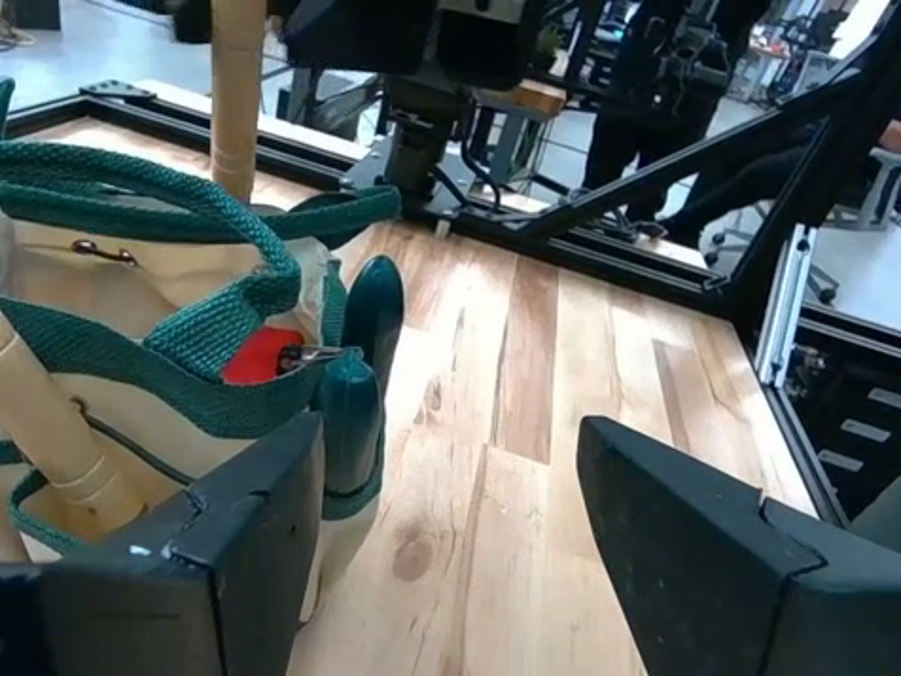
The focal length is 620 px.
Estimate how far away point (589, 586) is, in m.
0.316
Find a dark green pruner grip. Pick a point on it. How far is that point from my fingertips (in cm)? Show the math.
Where the fingertips would meet: at (452, 453), depth ≈ 11.0 cm
Dark green pruner grip: at (377, 290), depth ≈ 15.2 cm
Ahead = object depth − fingertip depth = 15.2 − 11.0 = 4.2 cm
Right of the fingertips ≈ -1.4 cm
Down from the fingertips ≈ -3.3 cm
Total distance = √(ahead² + right² + down²) = √(4.2² + (-1.4)² + (-3.3)²) = 5.5 cm
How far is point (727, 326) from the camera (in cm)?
62.6
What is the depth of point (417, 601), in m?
0.285
